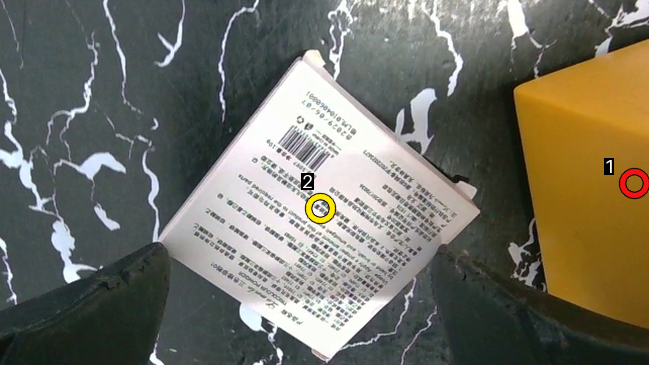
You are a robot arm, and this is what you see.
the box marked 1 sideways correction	Right 7.8 cm.
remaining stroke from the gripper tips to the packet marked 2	0.5 cm.
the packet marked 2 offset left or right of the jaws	Right 0.7 cm.
